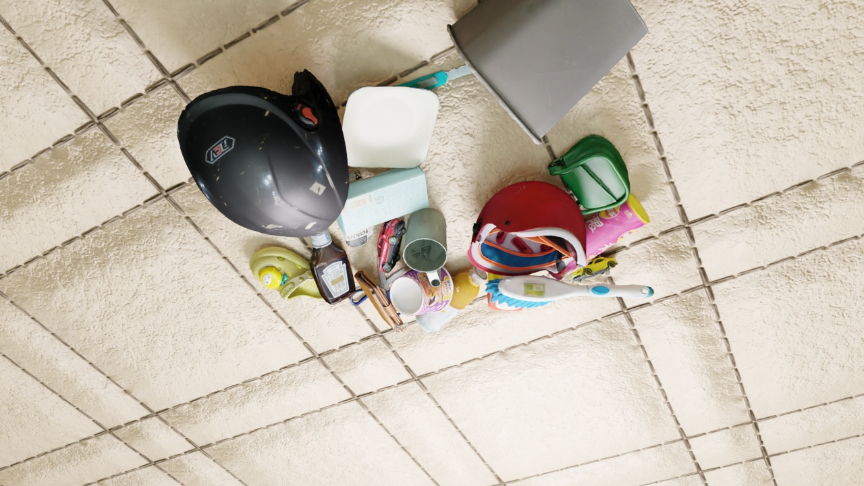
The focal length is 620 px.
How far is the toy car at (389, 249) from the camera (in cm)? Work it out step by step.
Opposite edges: (395, 218), (383, 272)
True size parallel to the image plane ≈ 11.2 cm
Apparent size = √((395 - 383)² + (272 - 218)²) = 55 px
Distance = focal length · true size / apparent size = 620 · 11.2 / 55 = 126.3 cm
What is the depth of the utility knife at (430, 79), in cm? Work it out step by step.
Opposite edges: (399, 86), (467, 65)
True size parallel to the image plane ≈ 12.0 cm
Apparent size = √((467 - 399)² + (86 - 65)²) = 71 px
Distance = focal length · true size / apparent size = 620 · 12.0 / 71 = 104.8 cm
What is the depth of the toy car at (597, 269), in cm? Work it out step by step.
Opposite edges: (570, 276), (616, 260)
True size parallel to the image plane ≈ 9.8 cm
Apparent size = √((616 - 570)² + (276 - 260)²) = 49 px
Distance = focal length · true size / apparent size = 620 · 9.8 / 49 = 124.0 cm
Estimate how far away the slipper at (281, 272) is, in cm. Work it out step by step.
Opposite edges: (252, 255), (321, 299)
True size parallel to the image plane ≈ 17.2 cm
Apparent size = √((321 - 252)² + (299 - 255)²) = 82 px
Distance = focal length · true size / apparent size = 620 · 17.2 / 82 = 130.0 cm
